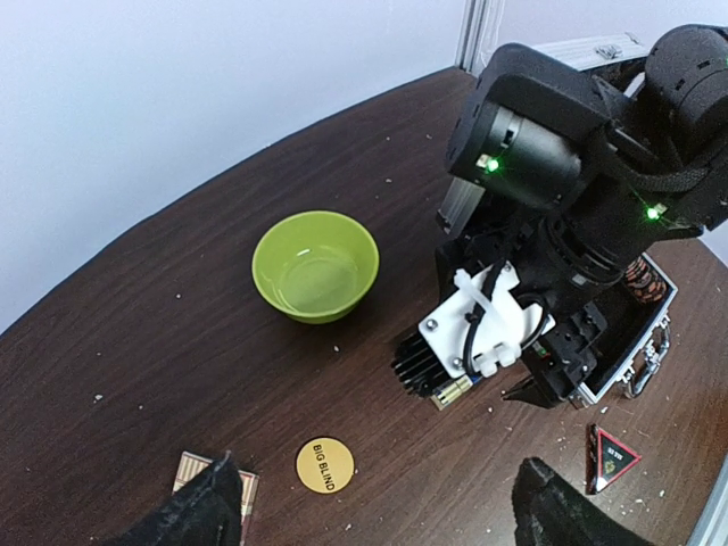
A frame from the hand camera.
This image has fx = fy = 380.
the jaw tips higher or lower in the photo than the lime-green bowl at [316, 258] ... lower
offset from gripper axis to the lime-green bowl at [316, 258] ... 62 millimeters to the left, then 48 millimeters down
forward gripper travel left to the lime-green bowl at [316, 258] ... 297 millimeters
